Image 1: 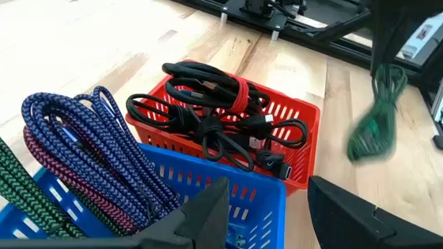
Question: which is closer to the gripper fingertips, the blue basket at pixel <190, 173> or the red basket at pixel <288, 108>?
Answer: the blue basket

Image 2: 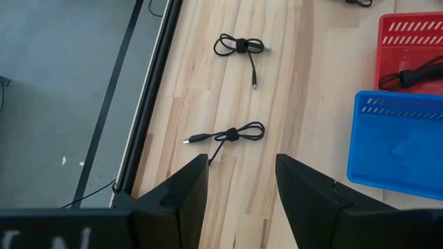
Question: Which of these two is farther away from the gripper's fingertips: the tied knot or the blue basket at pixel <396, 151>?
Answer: the blue basket

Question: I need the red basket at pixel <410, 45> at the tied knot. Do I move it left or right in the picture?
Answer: left

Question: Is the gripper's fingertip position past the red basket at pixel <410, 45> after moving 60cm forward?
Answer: yes

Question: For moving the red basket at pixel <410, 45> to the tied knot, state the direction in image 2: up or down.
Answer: down

